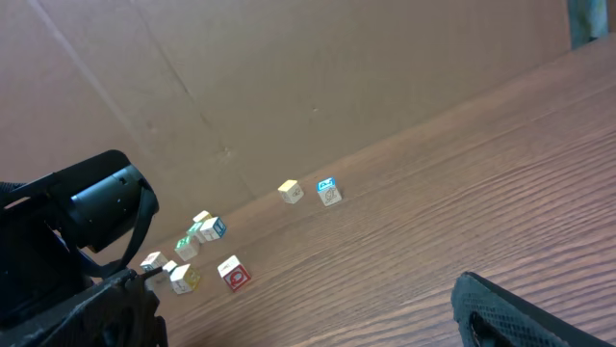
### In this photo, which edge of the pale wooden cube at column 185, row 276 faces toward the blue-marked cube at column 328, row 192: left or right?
right

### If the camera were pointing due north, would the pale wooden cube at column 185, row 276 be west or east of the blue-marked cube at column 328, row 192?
west

